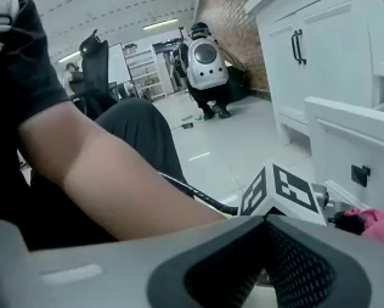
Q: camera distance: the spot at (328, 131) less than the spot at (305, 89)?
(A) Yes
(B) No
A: (A)
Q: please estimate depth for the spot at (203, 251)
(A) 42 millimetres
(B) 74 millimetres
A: (B)
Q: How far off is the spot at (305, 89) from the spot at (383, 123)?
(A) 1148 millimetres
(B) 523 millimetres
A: (B)
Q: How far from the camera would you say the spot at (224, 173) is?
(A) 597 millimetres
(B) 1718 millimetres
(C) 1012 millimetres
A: (C)
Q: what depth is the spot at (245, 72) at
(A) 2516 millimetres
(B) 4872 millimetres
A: (A)
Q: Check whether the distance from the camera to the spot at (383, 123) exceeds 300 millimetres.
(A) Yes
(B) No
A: (B)
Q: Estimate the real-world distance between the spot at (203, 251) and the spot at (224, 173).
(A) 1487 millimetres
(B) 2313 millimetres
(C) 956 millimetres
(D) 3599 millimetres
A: (C)
